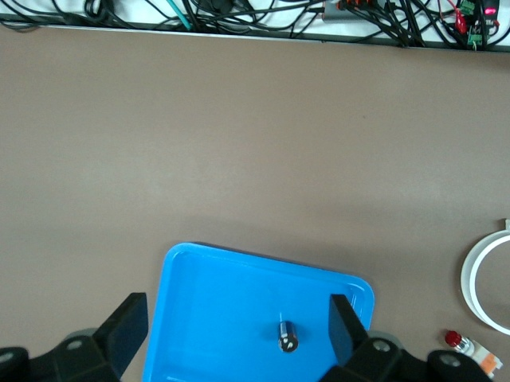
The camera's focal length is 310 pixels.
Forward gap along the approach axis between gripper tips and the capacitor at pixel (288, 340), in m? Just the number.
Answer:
0.279
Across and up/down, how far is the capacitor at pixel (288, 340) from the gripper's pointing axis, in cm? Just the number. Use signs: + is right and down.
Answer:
(+5.5, +18.0)
